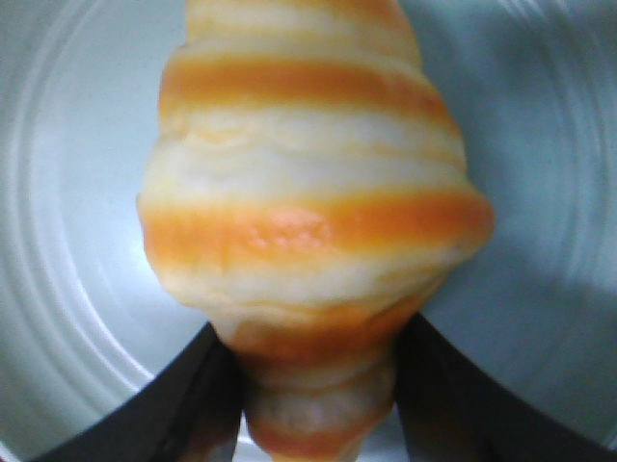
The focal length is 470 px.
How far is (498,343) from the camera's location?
131 mm

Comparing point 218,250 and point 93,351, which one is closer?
point 218,250

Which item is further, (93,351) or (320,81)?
(93,351)

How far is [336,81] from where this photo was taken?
0.266 ft

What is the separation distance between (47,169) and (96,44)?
0.039 m

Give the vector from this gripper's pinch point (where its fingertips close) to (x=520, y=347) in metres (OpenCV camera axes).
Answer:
(0.055, 0.003, 0.013)

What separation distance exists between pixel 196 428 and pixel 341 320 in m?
0.030

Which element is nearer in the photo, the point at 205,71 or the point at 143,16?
the point at 205,71

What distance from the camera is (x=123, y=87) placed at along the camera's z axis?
0.449 ft

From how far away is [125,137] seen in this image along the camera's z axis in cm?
13.9

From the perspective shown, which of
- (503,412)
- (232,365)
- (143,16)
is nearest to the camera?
(503,412)

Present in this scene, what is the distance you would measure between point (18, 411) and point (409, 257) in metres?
0.116

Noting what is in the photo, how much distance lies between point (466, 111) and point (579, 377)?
0.245 ft

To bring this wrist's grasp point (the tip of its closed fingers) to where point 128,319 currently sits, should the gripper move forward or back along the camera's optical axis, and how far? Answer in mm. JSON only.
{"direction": "forward", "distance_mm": 26}

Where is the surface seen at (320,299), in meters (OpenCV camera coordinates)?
(0.002, 0.013, 0.079)

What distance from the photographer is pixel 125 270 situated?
14.1cm

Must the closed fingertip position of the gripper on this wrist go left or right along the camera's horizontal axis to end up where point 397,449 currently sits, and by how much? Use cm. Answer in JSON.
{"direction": "right", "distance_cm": 2.3}

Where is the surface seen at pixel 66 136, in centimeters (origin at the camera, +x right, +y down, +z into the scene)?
(-6.9, -2.4, 13.8)

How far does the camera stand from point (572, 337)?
0.124 meters

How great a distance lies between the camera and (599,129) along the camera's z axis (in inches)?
4.79

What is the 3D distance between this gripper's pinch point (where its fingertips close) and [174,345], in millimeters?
49

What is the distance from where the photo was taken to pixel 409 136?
8.5 centimetres

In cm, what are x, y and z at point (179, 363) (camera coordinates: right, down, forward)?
(-2.4, 2.7, 9.0)

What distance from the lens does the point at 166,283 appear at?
87mm

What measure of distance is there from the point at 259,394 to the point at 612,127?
107 millimetres

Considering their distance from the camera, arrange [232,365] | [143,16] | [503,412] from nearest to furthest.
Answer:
[503,412]
[232,365]
[143,16]
